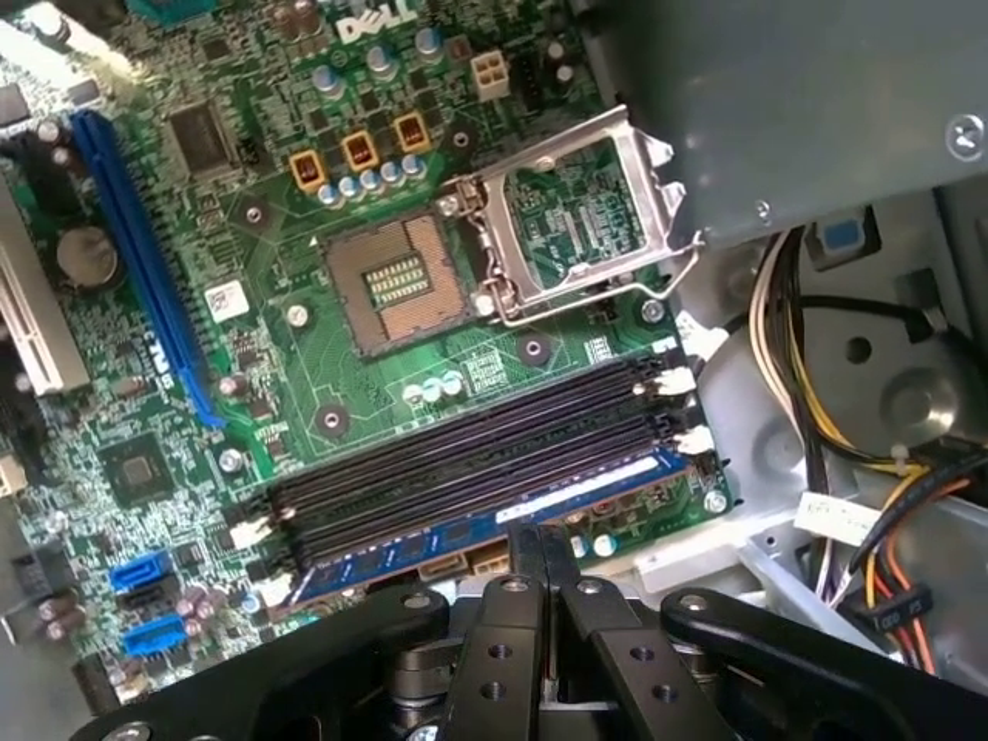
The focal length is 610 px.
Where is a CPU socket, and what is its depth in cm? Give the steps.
Pixel: (399, 281)
Edges: (376, 228), (418, 339)
Span in the image = sqrt((418 - 376)^2 + (339 - 228)^2) = 119 px
Physical span: about 4.0 cm
Distance from the camera = focal length * physical span / span in the image = 610 * 4.0 / 119 = 20.5 cm
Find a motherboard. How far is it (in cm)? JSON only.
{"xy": [311, 386], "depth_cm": 21.2}
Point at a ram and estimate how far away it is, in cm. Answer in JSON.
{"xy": [494, 522], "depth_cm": 19.5}
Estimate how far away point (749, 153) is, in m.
0.141
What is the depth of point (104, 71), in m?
0.200
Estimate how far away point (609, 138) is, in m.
0.191
